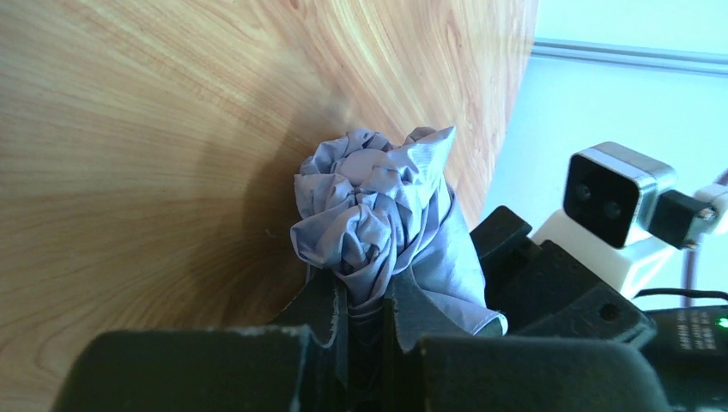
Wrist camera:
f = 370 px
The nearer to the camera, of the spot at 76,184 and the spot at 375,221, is the spot at 76,184.
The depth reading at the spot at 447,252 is 13.1 centimeters.
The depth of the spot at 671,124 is 70.0 centimeters.
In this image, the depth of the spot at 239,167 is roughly 10.9 centimeters.
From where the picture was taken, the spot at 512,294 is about 19.2 centimeters away.
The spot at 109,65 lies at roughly 7.0 centimeters from the camera.
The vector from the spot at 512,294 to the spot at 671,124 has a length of 74.3 centimeters.
